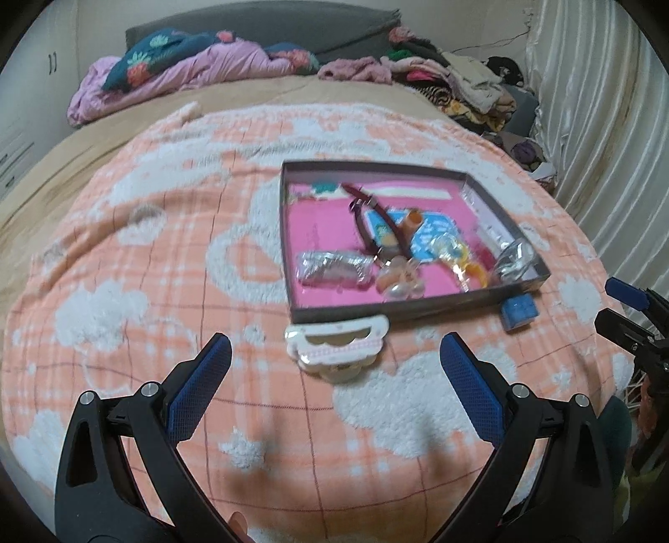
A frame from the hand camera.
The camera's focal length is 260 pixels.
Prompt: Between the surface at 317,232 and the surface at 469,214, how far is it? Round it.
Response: Roughly 24 centimeters in a straight line.

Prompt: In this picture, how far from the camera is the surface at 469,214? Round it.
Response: Around 35 centimeters.

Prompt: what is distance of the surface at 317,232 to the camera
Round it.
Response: The camera is 28 centimeters from the surface at 317,232.

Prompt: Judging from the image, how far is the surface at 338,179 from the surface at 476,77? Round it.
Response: approx 171 centimeters

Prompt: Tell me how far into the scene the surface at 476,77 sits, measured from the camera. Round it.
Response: Estimated at 118 centimeters.

